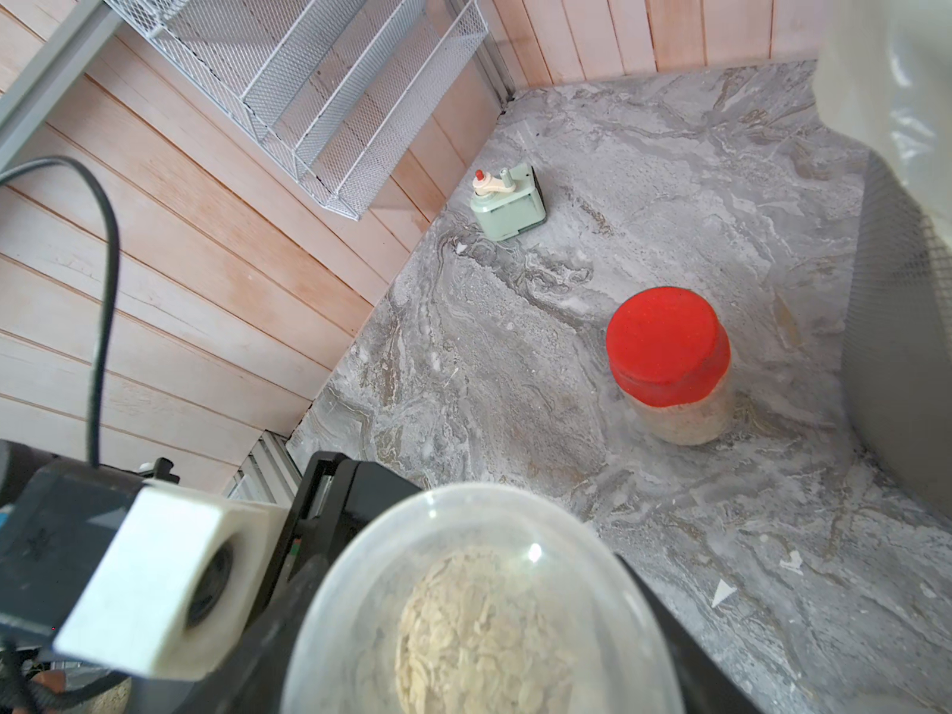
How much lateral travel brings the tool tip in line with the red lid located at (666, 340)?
12.0 cm right
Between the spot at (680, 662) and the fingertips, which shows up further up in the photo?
the fingertips
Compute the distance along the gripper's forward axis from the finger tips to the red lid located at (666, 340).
around 16.0 cm
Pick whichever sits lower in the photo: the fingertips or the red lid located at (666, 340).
the fingertips
